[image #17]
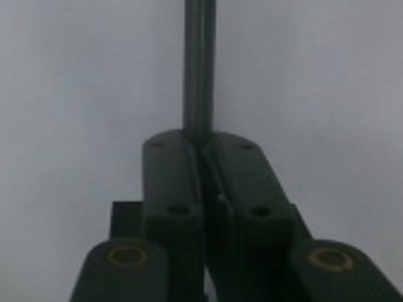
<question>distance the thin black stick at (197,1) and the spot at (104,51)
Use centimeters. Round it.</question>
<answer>Somewhere around 3 centimeters.</answer>
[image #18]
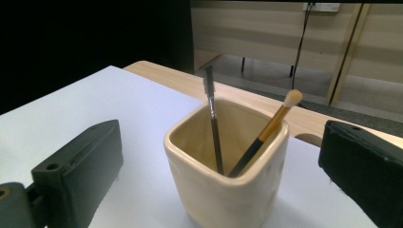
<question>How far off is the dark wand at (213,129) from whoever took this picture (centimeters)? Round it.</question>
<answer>About 20 centimeters.</answer>
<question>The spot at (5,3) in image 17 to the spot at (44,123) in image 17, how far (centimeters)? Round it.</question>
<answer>About 3 centimeters.</answer>
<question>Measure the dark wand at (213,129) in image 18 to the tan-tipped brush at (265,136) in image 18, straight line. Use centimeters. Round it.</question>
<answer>Close to 5 centimeters.</answer>
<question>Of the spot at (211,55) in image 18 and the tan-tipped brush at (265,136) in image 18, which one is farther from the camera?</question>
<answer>Looks like the spot at (211,55) in image 18.</answer>
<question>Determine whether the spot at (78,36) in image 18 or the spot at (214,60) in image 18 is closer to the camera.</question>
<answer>The spot at (78,36) in image 18 is nearer.</answer>
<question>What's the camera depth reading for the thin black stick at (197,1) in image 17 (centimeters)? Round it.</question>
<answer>10 centimeters from the camera.</answer>
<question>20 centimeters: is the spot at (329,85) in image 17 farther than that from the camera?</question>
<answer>no</answer>
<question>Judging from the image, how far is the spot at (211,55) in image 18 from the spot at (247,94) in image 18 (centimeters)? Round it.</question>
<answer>roughly 168 centimeters</answer>
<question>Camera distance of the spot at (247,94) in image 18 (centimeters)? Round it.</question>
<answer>Depth: 43 centimeters.</answer>
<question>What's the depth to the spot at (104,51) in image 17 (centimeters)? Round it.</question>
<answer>I'd say 12 centimeters.</answer>
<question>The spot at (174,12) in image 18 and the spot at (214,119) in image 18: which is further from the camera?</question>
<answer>The spot at (174,12) in image 18.</answer>
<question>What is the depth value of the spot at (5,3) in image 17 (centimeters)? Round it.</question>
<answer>It's 12 centimeters away.</answer>
